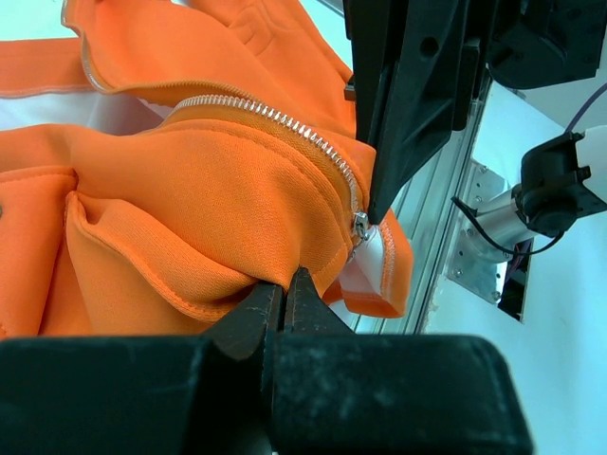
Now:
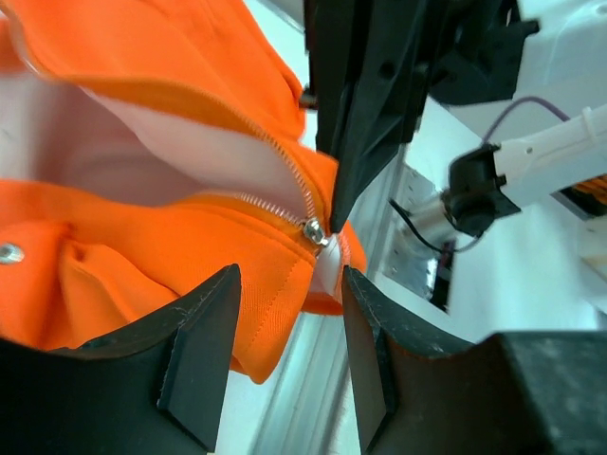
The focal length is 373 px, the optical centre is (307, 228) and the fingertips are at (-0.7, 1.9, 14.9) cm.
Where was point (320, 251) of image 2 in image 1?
[360, 244]
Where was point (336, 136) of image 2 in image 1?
[374, 123]
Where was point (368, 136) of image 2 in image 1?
[410, 120]
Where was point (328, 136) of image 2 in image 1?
[366, 123]
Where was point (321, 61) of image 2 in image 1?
[358, 45]
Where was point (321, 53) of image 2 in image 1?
[359, 35]
